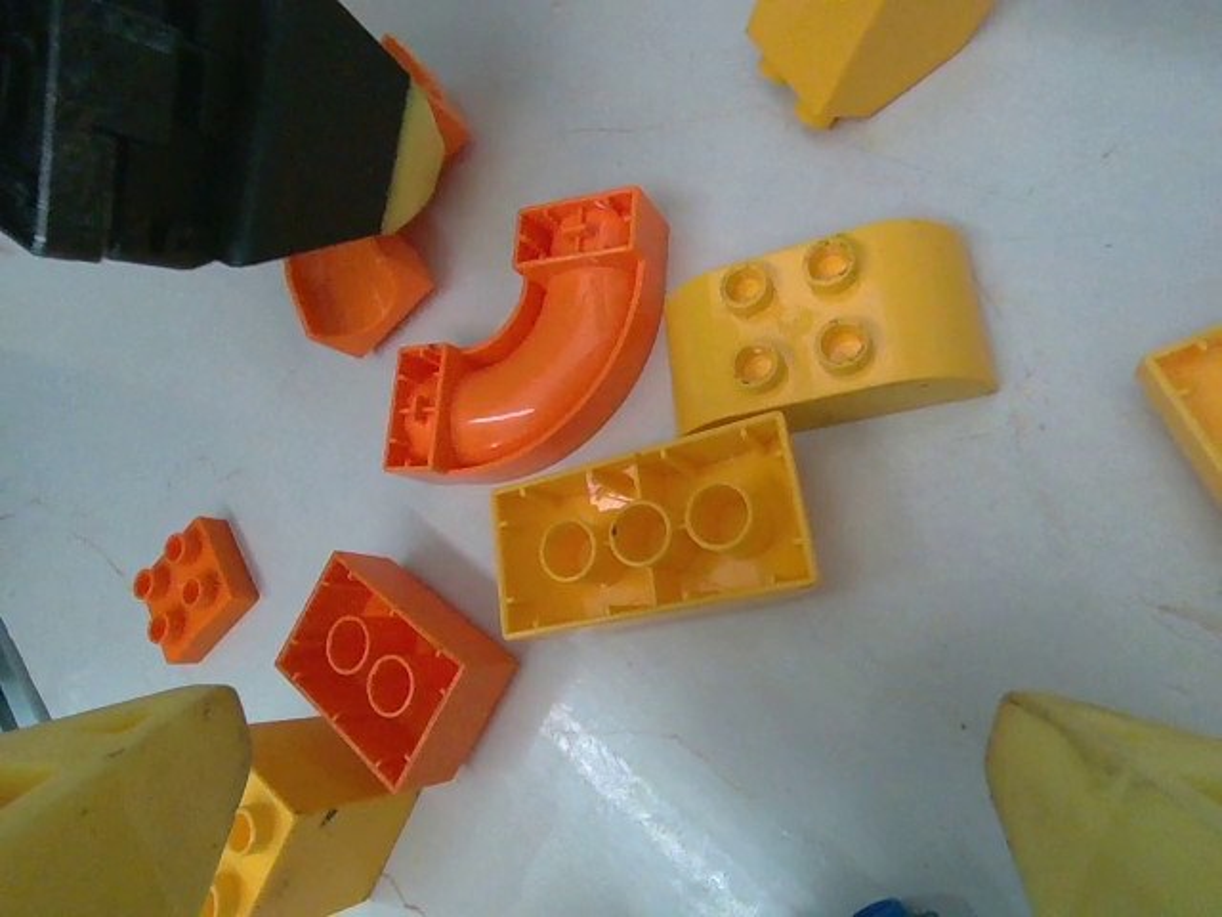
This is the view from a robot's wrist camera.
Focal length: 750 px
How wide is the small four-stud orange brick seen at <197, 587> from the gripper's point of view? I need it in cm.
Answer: Best guess: 3.5 cm.
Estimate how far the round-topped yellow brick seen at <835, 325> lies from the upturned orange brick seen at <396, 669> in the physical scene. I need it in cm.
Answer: Best guess: 11.8 cm.
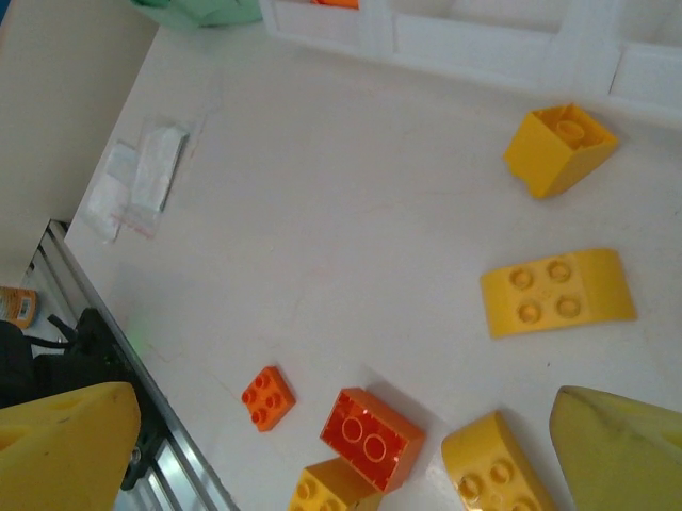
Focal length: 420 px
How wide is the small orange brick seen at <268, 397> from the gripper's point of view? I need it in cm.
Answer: Best guess: 3.3 cm.
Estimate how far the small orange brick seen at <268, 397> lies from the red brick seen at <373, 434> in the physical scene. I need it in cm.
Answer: Best guess: 8.7 cm.
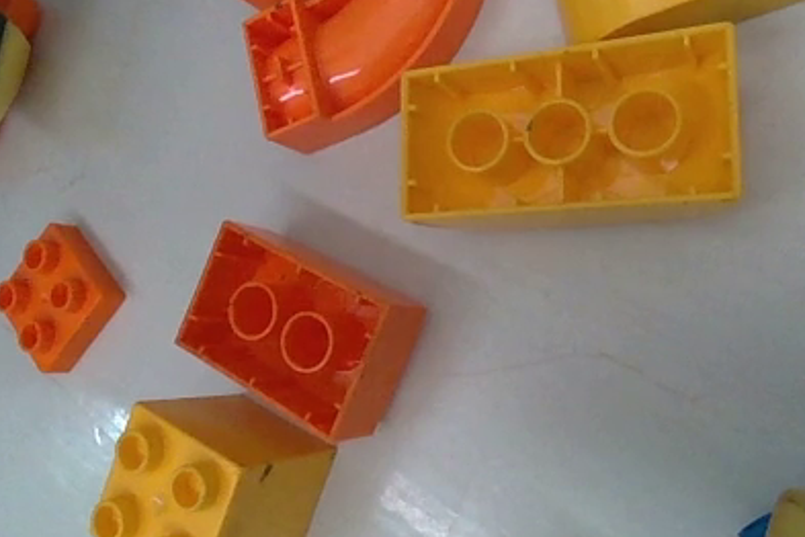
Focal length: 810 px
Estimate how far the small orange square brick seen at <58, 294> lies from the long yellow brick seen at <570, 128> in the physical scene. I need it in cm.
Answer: Best guess: 14.8 cm.
